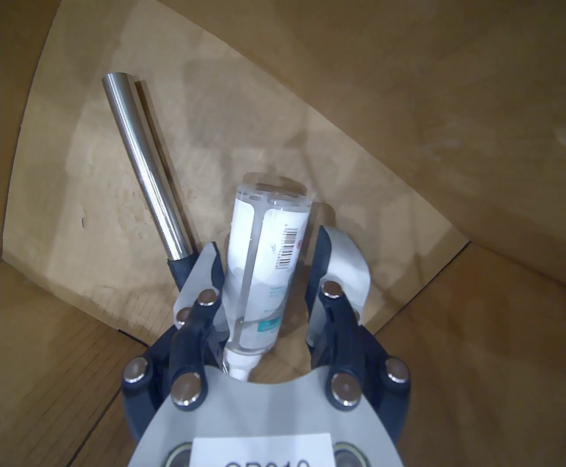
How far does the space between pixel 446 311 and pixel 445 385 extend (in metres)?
0.043

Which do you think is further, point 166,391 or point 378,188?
point 378,188

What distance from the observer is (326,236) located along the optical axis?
0.108m

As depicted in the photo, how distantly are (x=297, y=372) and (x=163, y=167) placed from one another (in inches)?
7.54

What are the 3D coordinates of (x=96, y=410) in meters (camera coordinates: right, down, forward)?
(-0.124, 0.120, 0.132)

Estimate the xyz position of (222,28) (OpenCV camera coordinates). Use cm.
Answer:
(-2.7, -9.6, 9.4)

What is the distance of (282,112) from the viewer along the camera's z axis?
0.388ft

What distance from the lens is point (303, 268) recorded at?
0.499ft

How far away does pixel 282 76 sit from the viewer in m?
0.105

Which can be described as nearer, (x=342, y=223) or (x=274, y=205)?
(x=274, y=205)

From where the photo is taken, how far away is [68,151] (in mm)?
130

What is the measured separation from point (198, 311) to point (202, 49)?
132 mm

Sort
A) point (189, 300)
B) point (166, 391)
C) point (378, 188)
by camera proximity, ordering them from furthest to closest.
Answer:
1. point (378, 188)
2. point (189, 300)
3. point (166, 391)

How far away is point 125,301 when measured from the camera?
0.165 meters

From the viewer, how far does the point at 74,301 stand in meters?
0.167

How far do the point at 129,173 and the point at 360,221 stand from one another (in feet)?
0.502

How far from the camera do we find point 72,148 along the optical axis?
0.130 m
